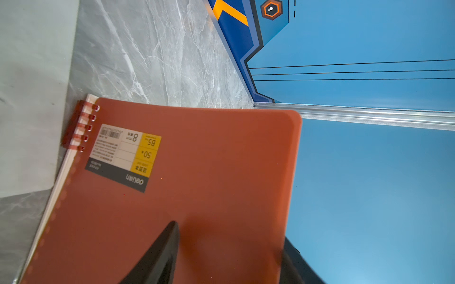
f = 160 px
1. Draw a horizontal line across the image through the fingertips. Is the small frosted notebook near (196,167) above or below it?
The small frosted notebook near (196,167) appears above the fingertips in the image.
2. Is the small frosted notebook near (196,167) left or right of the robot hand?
Going by the photo, left.
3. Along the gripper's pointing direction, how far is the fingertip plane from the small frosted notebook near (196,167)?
Close to 19 millimeters.
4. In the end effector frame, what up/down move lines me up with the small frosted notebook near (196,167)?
That's 29 millimeters up, gripper frame.
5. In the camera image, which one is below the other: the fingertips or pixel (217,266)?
Pixel (217,266) appears below the fingertips in the camera image.
